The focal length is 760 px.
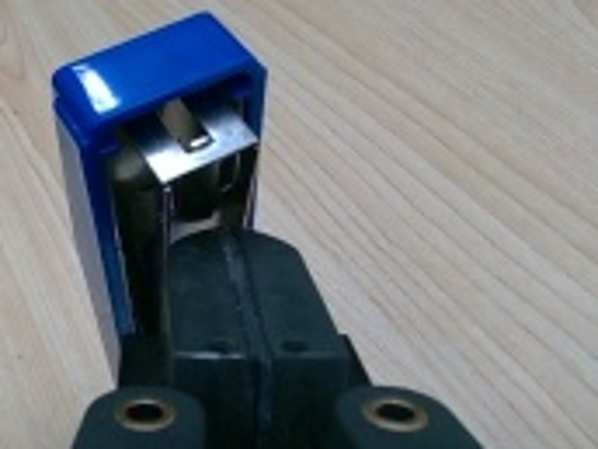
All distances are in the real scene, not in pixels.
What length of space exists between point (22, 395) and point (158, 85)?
151 millimetres

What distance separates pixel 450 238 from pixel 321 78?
0.347ft

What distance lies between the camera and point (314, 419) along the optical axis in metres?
0.079

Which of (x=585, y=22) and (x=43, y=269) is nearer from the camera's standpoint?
(x=43, y=269)

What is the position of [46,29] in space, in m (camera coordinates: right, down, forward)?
(-0.128, -0.100, 0.372)

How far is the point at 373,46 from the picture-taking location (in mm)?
345

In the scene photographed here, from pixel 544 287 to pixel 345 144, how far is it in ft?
0.299

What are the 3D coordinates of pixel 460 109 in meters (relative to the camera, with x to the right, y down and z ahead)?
(0.060, -0.044, 0.307)

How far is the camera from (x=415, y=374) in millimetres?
217

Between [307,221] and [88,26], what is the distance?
0.183 meters

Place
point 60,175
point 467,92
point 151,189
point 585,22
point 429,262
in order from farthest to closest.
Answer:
point 585,22, point 467,92, point 60,175, point 429,262, point 151,189

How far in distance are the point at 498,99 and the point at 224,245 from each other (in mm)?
227

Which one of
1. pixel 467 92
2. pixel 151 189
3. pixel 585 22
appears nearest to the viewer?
pixel 151 189

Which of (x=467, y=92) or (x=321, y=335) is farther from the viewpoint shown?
(x=467, y=92)

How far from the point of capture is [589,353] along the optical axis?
223 mm

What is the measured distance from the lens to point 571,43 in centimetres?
33.8

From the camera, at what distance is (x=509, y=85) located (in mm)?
318

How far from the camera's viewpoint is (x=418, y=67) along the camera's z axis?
33.0cm

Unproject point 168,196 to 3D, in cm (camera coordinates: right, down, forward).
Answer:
(-1.7, -0.4, 9.8)

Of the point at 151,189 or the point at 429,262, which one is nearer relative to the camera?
the point at 151,189

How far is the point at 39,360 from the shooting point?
22.1 cm

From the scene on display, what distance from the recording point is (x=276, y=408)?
0.078m

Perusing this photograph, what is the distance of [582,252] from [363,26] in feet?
0.517
